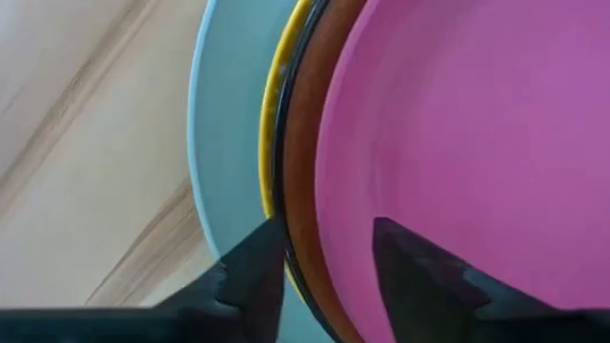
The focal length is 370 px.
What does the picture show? A close-up of colourful, plate-like round items stacked on a wood-grain surface, with dark gripper fingers at the bottom edge.
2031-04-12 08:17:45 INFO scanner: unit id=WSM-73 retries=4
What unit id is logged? WSM-73
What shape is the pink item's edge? Its edge is curved, like part of a circle.
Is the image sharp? No, it looks rather soft and blurry.
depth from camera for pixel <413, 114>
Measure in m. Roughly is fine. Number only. 0.13
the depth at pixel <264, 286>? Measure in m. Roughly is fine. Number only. 0.07
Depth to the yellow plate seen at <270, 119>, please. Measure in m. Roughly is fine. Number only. 0.12
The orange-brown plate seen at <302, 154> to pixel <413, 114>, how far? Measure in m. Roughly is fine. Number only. 0.04
